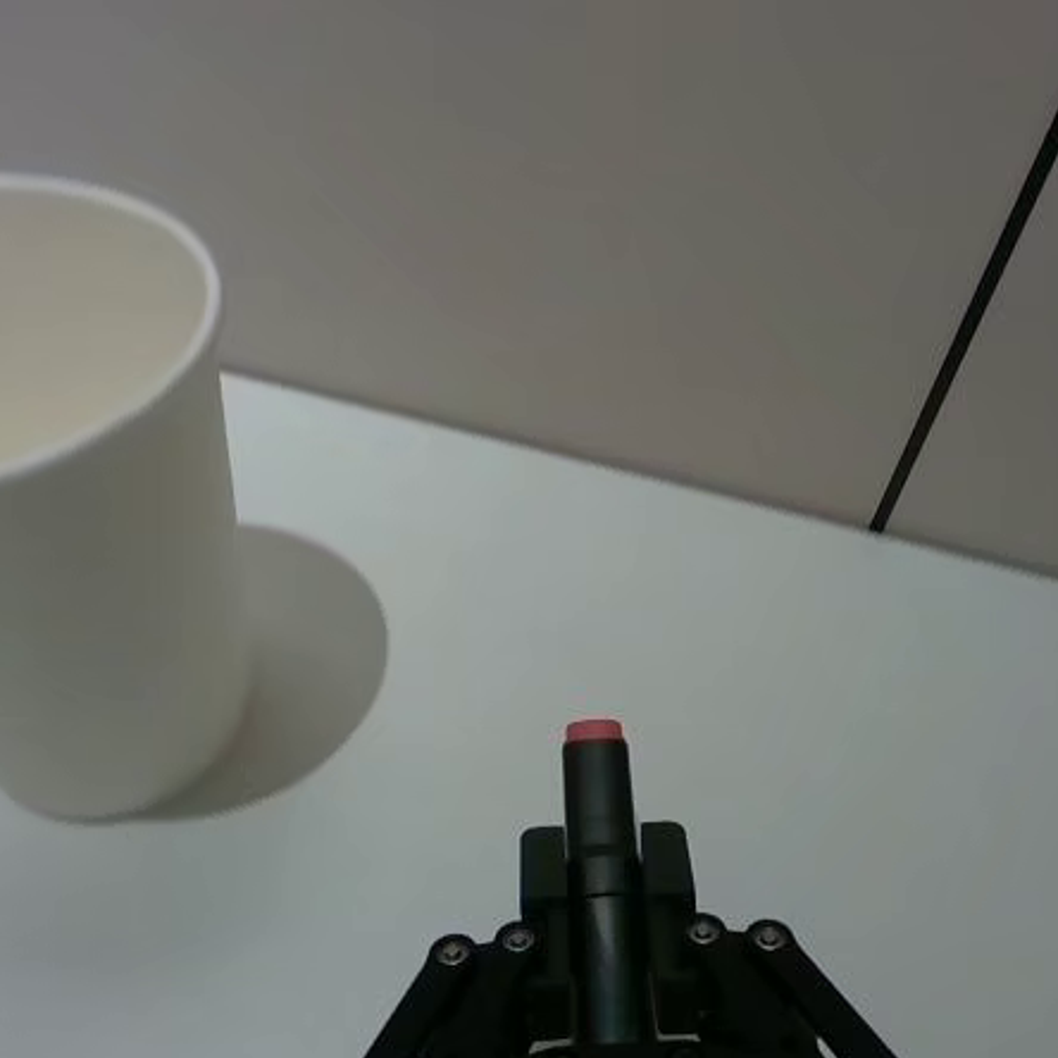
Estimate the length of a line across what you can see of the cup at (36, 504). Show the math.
Real span ~ 12.4 cm
Endpoints: (36, 177), (36, 808)
Span in pixels = 808 - 177 = 631 px
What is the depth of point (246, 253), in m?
0.260
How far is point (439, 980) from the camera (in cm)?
12.7
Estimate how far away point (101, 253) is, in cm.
16.2
